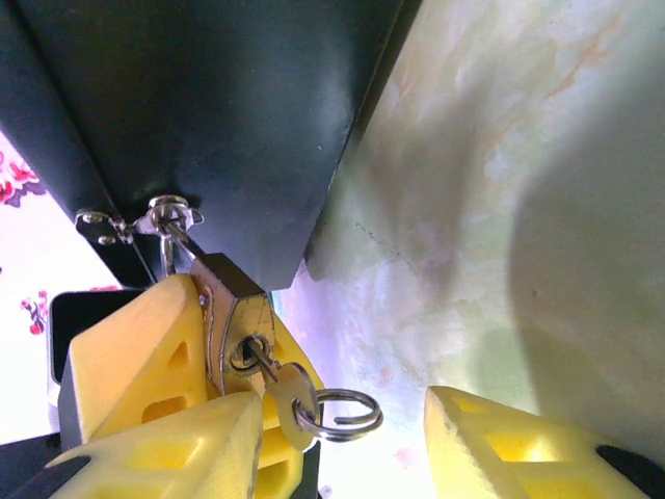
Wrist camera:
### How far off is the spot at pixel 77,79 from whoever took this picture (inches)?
That's 3.3 inches.

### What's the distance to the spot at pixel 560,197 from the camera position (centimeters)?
Roughly 6.7 centimeters from the viewpoint.

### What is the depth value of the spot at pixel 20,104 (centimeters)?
Somewhere near 8.6 centimeters.

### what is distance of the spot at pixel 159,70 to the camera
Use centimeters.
About 8.8 centimeters from the camera.

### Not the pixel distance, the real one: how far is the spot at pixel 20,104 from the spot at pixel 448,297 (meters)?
0.108 meters

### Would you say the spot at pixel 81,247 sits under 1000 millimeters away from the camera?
yes

